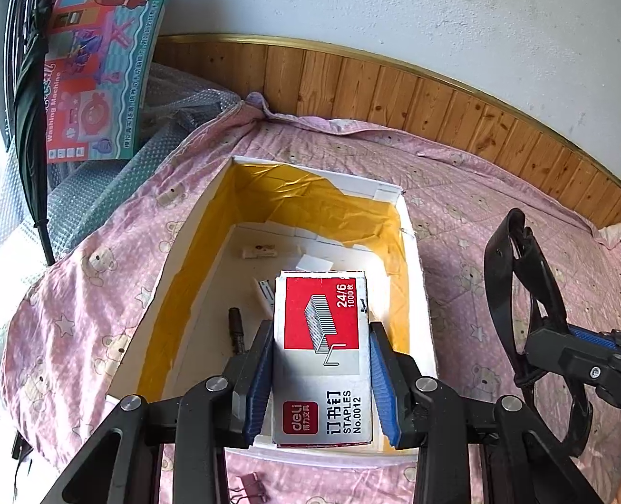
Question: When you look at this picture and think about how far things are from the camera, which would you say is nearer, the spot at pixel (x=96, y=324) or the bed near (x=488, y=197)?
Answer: the spot at pixel (x=96, y=324)

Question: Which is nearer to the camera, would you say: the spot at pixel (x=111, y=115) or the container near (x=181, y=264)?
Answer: the container near (x=181, y=264)

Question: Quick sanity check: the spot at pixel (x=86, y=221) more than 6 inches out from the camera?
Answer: yes

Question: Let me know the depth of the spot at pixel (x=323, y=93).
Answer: 25.4 inches

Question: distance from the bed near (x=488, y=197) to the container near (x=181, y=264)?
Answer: 27.4 inches

